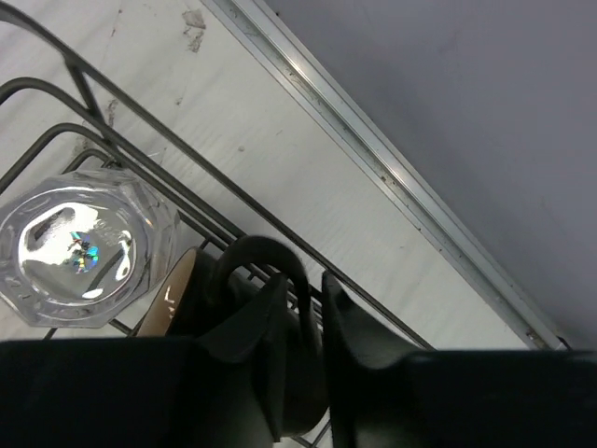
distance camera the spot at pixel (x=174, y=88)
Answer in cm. 20.3
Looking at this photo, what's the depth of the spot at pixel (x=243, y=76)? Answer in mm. 213
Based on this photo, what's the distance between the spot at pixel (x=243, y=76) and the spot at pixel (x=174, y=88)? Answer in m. 0.040
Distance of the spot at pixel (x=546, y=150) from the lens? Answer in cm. 19.2
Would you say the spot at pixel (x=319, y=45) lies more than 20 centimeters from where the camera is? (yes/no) Yes.
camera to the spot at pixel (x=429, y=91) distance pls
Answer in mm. 214
